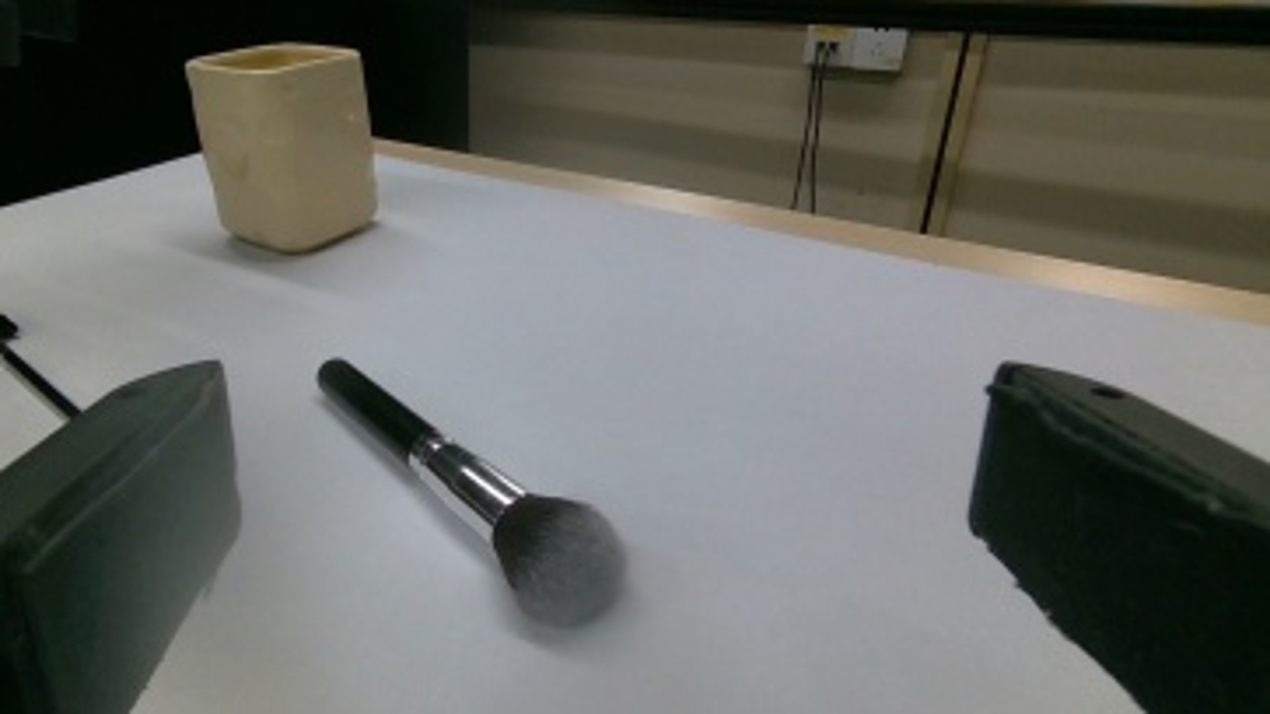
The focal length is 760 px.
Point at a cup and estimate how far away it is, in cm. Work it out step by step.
Position in the image: (274, 92)
Endpoints: (206, 162), (368, 132)
Size in pixels = sqrt((368 - 206)^2 + (162 - 132)^2) = 165 px
Actual size ≈ 9.7 cm
Depth = focal length * actual size / size in pixels = 760 * 9.7 / 165 = 44.7 cm
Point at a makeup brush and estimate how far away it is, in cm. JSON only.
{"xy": [558, 551], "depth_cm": 20.7}
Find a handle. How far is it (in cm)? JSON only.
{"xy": [372, 407], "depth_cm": 29.0}
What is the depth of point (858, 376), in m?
0.32
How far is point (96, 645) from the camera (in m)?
0.06
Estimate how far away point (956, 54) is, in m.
1.27
